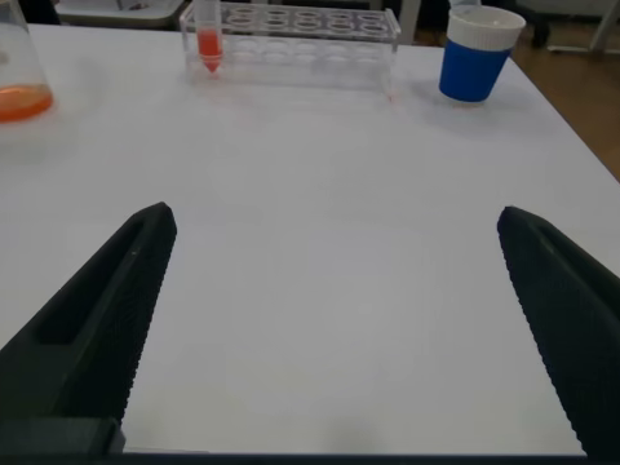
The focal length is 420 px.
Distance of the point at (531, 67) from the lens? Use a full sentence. The distance between the lens and the point at (531, 67) is 250.0 cm.
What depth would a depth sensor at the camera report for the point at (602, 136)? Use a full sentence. In camera coordinates, the point at (602, 136) has a depth of 194.3 cm.
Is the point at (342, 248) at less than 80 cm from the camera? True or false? True.
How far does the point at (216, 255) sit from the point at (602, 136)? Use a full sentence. Measured point to point, the point at (602, 136) and the point at (216, 255) are 221.9 cm apart.
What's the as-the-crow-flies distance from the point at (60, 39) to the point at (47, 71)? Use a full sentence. The actual distance between the point at (60, 39) and the point at (47, 71) is close to 10.8 cm.
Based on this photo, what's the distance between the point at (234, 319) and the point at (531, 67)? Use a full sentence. From the point at (234, 319) to the point at (531, 67) it is 281.7 cm.
